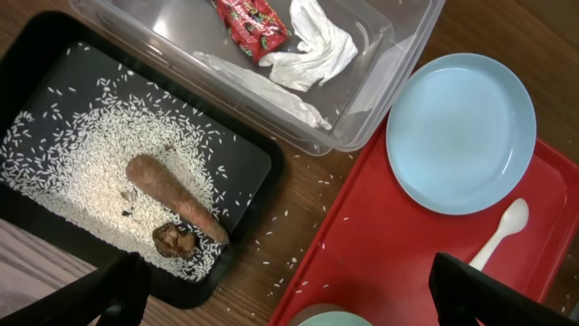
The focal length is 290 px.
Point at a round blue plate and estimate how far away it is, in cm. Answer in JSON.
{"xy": [461, 130], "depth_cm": 35.8}
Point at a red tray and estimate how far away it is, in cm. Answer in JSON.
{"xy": [373, 250], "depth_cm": 34.7}
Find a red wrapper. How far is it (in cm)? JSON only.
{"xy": [258, 31], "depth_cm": 31.0}
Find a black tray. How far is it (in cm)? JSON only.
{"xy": [52, 30], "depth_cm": 28.8}
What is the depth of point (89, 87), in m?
0.300
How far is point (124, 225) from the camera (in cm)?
30.1
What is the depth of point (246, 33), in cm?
30.9
